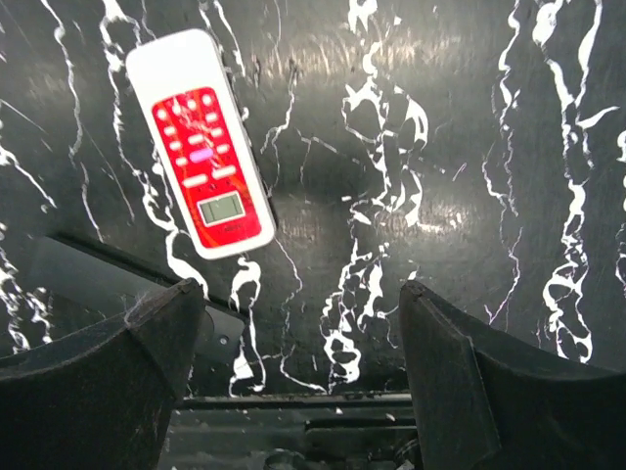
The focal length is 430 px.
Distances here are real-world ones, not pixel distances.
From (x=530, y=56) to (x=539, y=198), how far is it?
8.7 centimetres

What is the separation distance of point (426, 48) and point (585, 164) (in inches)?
4.88

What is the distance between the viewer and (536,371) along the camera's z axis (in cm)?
6.6

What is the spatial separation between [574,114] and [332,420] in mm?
269

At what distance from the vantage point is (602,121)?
0.838 feet

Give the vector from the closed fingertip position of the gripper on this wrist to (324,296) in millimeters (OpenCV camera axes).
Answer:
(13, 24, 148)

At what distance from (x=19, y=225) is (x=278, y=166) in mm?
188

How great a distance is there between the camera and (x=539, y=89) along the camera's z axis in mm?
253

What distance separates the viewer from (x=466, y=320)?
10.1 cm

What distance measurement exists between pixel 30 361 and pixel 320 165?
0.214 meters

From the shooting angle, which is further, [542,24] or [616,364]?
[616,364]

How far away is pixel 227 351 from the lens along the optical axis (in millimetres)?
310

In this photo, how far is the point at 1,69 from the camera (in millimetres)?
269

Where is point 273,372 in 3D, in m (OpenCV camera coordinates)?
(-0.029, 0.103, 0.316)

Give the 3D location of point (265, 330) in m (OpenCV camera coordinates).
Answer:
(-0.034, 0.069, 0.307)

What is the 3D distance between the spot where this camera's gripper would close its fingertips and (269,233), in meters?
0.126

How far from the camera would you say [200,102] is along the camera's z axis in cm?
25.1

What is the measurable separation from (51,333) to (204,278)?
130 mm

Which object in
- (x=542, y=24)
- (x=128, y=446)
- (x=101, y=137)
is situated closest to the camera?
(x=128, y=446)

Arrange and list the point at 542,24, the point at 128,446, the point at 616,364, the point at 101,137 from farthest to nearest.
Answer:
1. the point at 616,364
2. the point at 101,137
3. the point at 542,24
4. the point at 128,446

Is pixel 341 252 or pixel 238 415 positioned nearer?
pixel 341 252

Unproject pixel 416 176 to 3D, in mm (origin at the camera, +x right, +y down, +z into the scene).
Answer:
(66, -37, 271)

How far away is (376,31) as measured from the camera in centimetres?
25.0

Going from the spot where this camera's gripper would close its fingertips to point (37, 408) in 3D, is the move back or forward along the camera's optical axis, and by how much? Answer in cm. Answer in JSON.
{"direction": "back", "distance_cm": 8.8}

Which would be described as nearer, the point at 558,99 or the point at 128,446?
the point at 128,446

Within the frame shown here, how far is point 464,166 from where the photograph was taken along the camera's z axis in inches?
10.54

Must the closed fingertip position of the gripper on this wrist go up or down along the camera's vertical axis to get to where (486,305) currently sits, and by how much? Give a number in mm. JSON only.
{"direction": "down", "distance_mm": 29}
